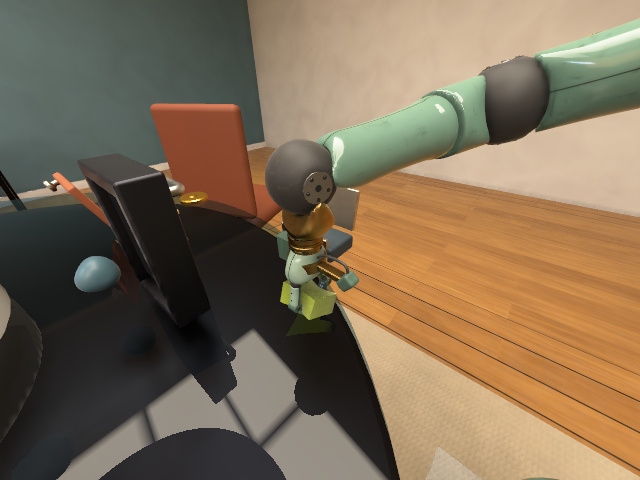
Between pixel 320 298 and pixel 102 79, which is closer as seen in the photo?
pixel 320 298

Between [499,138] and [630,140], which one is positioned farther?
[630,140]

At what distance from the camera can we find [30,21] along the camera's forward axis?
235.8 cm

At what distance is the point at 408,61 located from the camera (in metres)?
2.75

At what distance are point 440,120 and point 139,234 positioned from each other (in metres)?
0.32

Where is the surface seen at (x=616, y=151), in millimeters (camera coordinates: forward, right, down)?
(2074, 2433, -726)

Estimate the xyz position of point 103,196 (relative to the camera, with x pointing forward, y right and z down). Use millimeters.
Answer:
(310, -266, -53)

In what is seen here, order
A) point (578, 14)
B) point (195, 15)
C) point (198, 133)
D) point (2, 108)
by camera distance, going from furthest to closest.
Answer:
point (195, 15)
point (2, 108)
point (578, 14)
point (198, 133)

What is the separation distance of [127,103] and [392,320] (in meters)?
3.86

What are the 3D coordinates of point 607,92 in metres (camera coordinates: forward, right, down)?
(0.215, 0.245, -0.126)

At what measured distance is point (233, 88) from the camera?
4004 mm

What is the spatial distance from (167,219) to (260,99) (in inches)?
191.90

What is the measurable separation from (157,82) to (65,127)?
1158 mm

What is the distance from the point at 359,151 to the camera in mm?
221

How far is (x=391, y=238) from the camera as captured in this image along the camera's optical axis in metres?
1.93

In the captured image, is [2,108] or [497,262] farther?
[2,108]

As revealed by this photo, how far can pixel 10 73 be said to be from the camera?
236.7 centimetres

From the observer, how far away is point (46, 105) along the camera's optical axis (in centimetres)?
259.7

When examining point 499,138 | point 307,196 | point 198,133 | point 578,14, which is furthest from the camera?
point 578,14

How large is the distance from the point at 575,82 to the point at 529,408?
1.16m

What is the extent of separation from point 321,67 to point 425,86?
1.48m

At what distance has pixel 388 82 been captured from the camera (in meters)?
2.96

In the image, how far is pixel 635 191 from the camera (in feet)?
6.88
